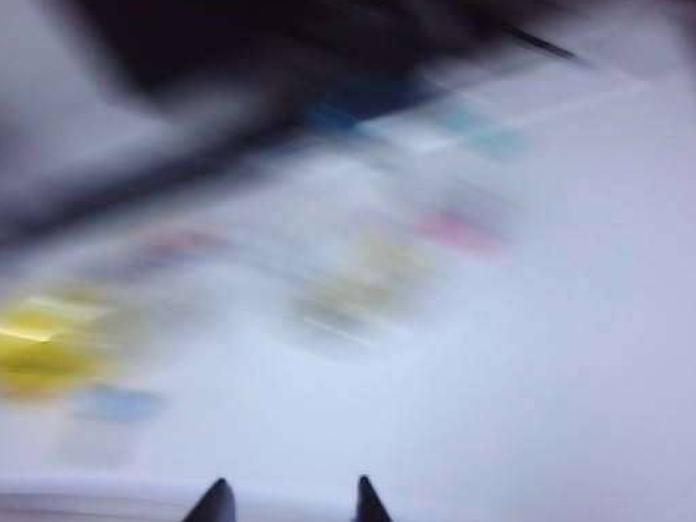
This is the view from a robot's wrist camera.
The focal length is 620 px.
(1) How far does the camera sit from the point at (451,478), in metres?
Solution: Around 0.232 m.
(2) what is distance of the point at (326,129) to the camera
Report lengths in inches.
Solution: Around 21.5 in.
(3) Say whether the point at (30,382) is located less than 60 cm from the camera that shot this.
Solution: Yes.
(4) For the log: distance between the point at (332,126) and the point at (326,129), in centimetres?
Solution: Around 0.8 cm.
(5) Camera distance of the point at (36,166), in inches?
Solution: Around 34.9 in.
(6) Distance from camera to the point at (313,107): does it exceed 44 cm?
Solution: Yes.
